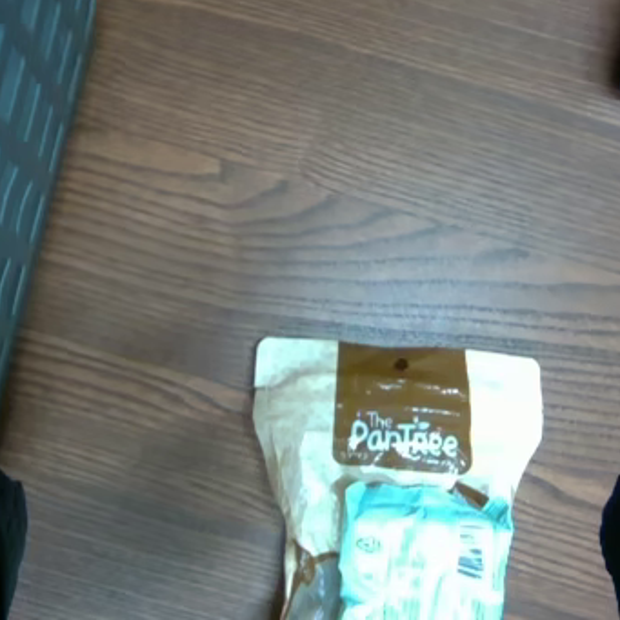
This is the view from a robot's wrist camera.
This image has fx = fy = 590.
- Fingertips: closer than 30 centimeters to the snack pouch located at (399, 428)? Yes or no?
- yes
